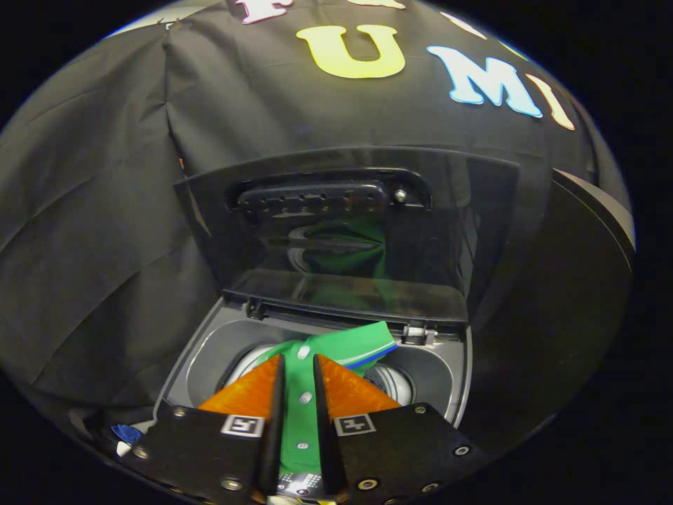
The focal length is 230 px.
Operator: I want to know how far the spot at (220, 337) is from the camera.
A: 308 millimetres
B: 596 millimetres
C: 159 millimetres
D: 82 millimetres
Robot: A
Operator: I want to know how far the washing machine located at (212, 351) is from the camera.
A: 288 millimetres
B: 629 millimetres
C: 132 millimetres
Robot: A
Operator: I want to know how far the spot at (239, 132) is from the camera.
A: 285 millimetres
B: 538 millimetres
Robot: B
Operator: I want to know how far the spot at (357, 295) is from the camera.
A: 304 millimetres
B: 177 millimetres
Robot: A
Operator: I want to know how far the spot at (218, 127) is from the camera.
A: 509 millimetres
B: 807 millimetres
Robot: A
Operator: I want to know how far the spot at (449, 139) is from the camera.
A: 363 millimetres
B: 838 millimetres
C: 551 millimetres
D: 239 millimetres
Robot: C
Operator: Determine whether the spot at (336, 232) or the spot at (428, 170) is closer to the camera.
A: the spot at (336, 232)
B: the spot at (428, 170)
Robot: B
